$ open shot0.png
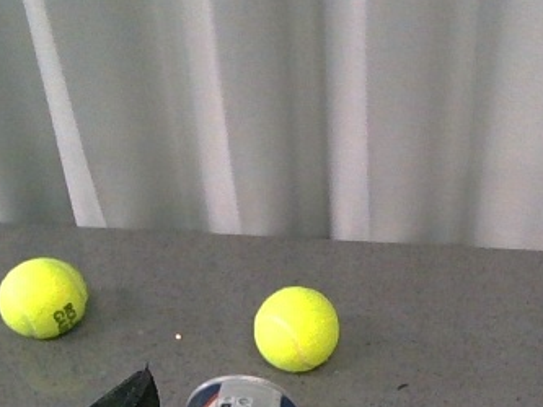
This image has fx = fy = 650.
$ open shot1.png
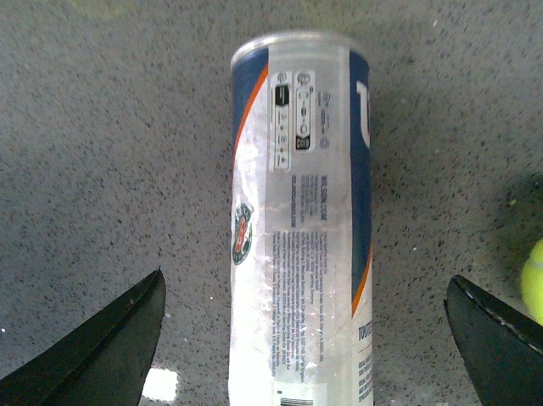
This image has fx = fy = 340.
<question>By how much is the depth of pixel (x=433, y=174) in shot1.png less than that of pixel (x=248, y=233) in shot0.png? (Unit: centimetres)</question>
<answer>54.7 centimeters</answer>
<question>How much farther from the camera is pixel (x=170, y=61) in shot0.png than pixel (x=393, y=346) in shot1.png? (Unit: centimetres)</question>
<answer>49.2 centimeters</answer>
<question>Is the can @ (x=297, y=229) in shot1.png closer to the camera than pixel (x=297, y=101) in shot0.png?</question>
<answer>yes</answer>
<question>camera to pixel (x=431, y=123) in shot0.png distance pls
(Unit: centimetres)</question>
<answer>66.4 centimeters</answer>
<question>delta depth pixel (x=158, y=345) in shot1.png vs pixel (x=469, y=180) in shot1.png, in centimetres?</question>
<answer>3.3 centimeters</answer>
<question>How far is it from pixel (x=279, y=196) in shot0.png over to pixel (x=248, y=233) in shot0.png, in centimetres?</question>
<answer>5.6 centimeters</answer>
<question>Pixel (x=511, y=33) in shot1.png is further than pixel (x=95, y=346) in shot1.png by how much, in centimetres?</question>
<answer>13.4 centimeters</answer>
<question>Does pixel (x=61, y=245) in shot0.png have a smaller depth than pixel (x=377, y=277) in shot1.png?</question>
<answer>no</answer>
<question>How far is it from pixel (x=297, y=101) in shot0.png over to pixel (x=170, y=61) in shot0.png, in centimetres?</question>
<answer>13.5 centimeters</answer>
